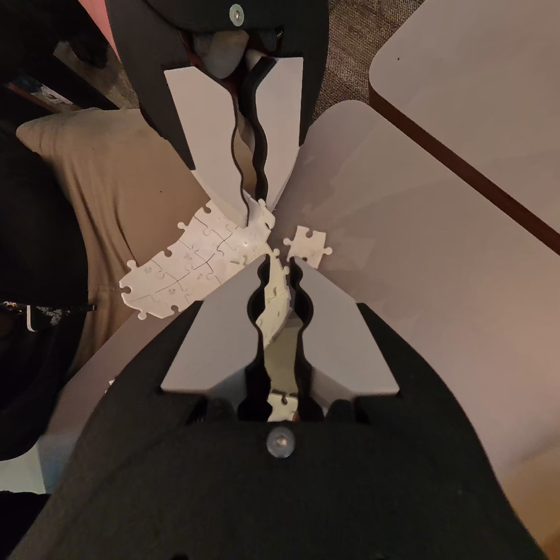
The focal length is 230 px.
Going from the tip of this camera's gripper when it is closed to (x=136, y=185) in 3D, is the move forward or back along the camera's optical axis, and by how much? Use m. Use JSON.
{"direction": "forward", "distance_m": 0.120}

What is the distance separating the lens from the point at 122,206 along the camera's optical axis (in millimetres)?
282

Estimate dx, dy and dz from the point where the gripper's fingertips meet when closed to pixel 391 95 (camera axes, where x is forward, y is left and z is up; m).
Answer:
(0.027, -0.084, 0.125)

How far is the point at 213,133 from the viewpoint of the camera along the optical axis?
0.117 meters

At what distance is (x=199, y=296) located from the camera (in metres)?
0.189

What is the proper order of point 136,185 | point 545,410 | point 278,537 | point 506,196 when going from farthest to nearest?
point 136,185 → point 506,196 → point 545,410 → point 278,537

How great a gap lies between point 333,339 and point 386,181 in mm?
136

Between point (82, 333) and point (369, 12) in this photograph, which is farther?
point (369, 12)

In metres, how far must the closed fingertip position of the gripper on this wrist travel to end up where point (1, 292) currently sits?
0.251

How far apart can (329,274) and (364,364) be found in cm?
10.9

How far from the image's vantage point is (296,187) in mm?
189

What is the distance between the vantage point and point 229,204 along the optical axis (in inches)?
5.75

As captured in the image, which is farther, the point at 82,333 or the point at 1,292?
the point at 82,333

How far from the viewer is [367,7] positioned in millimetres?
882

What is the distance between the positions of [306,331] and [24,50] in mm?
324

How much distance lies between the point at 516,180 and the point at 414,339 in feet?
0.386

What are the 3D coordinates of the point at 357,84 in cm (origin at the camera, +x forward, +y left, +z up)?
(88.0, -28.9, 73.1)

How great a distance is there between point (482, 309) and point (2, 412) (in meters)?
0.409

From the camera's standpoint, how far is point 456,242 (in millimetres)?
147

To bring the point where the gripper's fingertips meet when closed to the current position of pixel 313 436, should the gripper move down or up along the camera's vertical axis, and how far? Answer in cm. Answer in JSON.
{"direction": "down", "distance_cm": 4.9}

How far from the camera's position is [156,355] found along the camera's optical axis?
0.237 feet

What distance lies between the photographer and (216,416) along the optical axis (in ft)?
0.186

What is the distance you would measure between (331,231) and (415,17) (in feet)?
0.562

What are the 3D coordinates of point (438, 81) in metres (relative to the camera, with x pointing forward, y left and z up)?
(0.167, -0.113, 0.141)

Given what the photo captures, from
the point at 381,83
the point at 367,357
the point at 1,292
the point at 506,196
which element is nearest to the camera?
the point at 367,357

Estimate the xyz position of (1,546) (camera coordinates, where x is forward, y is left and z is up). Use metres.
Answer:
(0.203, 0.240, -0.230)

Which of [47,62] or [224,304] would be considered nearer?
[224,304]
